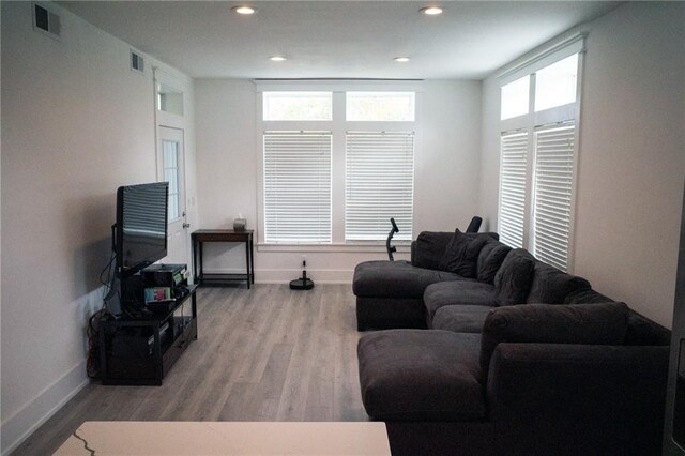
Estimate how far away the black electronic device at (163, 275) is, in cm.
419.5
